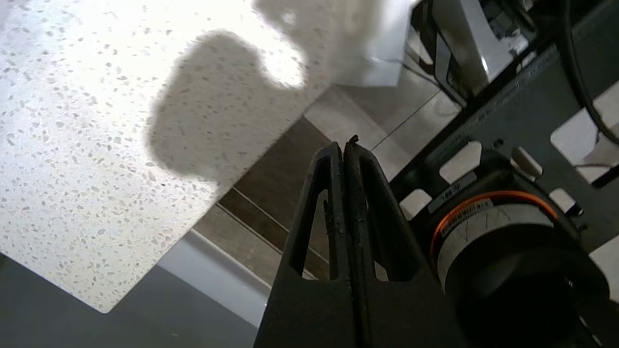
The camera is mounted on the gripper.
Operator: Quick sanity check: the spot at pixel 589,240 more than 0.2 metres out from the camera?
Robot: Yes
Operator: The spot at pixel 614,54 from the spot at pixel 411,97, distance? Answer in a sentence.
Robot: My estimate is 0.964 metres.
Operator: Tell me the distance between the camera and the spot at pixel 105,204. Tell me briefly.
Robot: 0.282 metres from the camera.
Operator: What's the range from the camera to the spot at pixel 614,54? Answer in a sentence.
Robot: Its depth is about 0.231 metres.
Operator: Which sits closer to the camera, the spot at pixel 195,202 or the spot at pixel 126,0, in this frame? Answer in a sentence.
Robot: The spot at pixel 126,0 is closer to the camera.
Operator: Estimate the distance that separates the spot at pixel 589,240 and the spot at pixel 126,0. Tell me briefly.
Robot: 0.348 metres
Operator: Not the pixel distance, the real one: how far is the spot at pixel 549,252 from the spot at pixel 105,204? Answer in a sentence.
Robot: The distance is about 0.280 metres.
